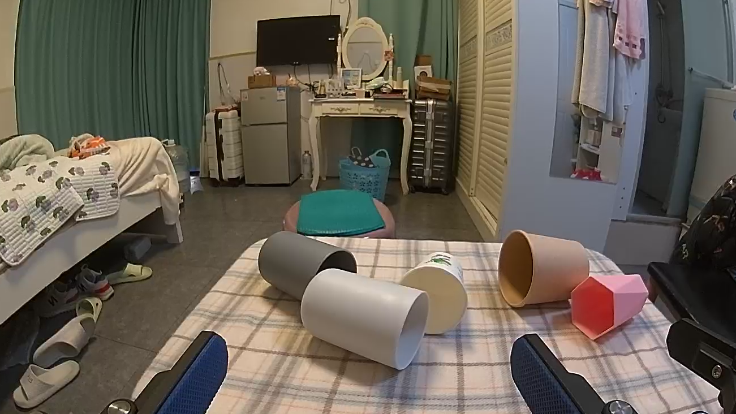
Query: To shift a zoomed-in viewing window from the white cup seen at (373, 318) over to the large tan cup seen at (539, 269), would the window move left or right?
Result: Right
Query: In this photo, which edge of the large tan cup seen at (539, 269) faces toward the white cup seen at (373, 318): right or left?
Result: Left
